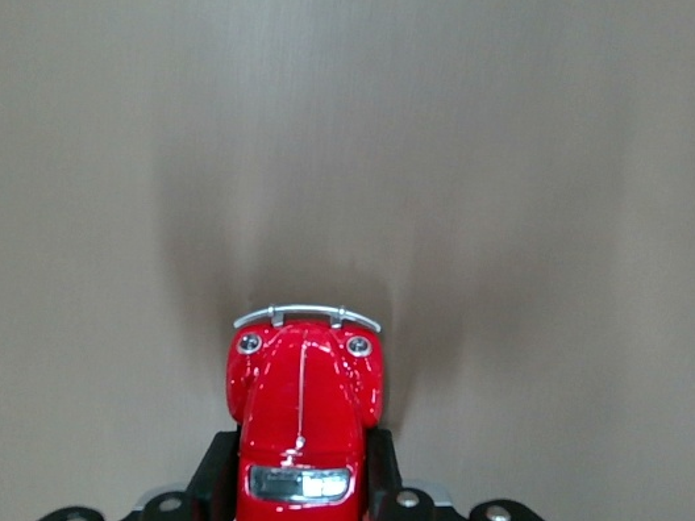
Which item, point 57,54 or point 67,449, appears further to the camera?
point 67,449

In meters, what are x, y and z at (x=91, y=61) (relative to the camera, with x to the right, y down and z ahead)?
(-0.075, -0.058, 0.147)

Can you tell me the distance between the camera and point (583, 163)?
0.496ft

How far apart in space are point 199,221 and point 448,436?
104mm

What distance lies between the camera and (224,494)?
0.14m

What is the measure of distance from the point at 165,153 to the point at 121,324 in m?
0.06

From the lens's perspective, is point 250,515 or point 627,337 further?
point 627,337

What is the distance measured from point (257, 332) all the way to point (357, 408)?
3.5 cm

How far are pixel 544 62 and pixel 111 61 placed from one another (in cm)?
12.5

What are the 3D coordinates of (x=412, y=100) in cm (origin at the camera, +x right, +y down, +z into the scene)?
(1.9, -4.6, 14.8)

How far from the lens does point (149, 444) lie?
0.544ft

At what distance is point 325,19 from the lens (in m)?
0.14

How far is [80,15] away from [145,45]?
20 millimetres

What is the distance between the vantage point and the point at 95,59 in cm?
14.7

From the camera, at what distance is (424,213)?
0.503ft

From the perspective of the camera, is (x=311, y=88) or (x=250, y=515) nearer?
(x=250, y=515)

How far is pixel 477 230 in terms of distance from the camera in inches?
6.07

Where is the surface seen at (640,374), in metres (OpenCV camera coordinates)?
(0.092, 0.036, 0.162)

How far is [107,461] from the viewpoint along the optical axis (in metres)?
0.17

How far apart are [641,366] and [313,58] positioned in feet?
0.45

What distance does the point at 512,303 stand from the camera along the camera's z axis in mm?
158
